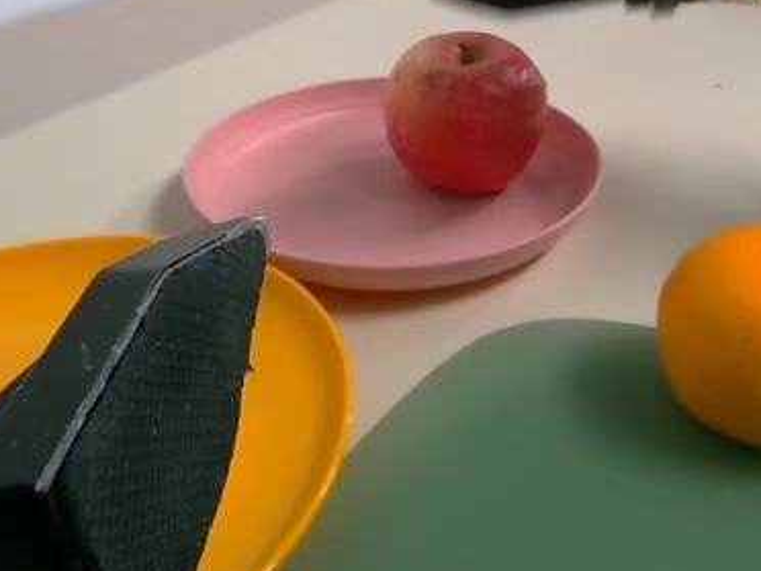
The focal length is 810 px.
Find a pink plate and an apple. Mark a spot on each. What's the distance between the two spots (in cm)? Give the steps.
Pink plate: pixel (303, 160), depth ≈ 40.5 cm
Apple: pixel (463, 95), depth ≈ 35.3 cm
Offset in the image plane ≈ 8.5 cm
Depth offset = 40.5 - 35.3 = 5.2 cm
Total distance = sqrt(offset in the image plane^2 + depth offset^2) = sqrt(8.5^2 + 5.2^2) = 10.0 cm
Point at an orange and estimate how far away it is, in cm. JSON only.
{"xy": [753, 334], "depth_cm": 22.6}
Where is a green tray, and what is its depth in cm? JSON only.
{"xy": [536, 510], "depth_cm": 22.5}
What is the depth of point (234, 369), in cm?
8.9
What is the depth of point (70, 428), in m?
0.06
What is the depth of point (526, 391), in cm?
26.8
